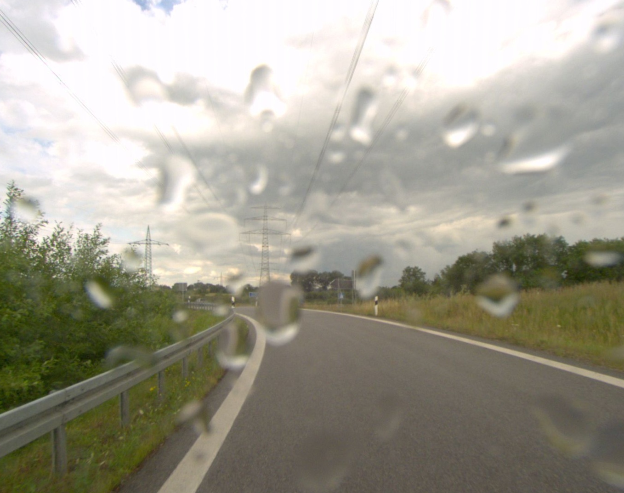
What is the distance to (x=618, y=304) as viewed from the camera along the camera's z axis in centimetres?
1343

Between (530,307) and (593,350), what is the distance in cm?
606

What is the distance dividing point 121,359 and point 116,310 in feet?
3.30

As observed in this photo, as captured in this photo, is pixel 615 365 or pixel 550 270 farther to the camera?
pixel 550 270

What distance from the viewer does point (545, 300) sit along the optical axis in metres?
16.1

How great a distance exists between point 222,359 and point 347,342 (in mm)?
4218

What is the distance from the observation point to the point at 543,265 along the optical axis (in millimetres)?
53277

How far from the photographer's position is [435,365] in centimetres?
816

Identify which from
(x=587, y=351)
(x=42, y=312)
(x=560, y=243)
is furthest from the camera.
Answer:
(x=560, y=243)

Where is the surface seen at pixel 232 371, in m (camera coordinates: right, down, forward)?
(-1.69, 2.68, 8.70)

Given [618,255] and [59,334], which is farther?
[618,255]

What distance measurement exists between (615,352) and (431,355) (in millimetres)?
4212

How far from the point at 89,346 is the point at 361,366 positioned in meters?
5.07

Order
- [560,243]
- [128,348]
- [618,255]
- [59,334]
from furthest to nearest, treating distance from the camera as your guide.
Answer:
[560,243] → [618,255] → [128,348] → [59,334]

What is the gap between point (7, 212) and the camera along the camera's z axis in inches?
281

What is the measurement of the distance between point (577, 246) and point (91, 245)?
5518 cm

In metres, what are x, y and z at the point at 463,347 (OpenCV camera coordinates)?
(3.76, 2.52, 10.03)

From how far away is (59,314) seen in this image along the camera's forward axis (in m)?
6.27

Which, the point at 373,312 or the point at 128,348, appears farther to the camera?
the point at 373,312

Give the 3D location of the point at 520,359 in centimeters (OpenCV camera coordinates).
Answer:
(425, 231, 819)

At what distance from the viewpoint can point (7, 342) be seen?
5.11 metres

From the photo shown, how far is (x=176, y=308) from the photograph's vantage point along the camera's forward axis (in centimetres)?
3515

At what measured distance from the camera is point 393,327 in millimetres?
15701
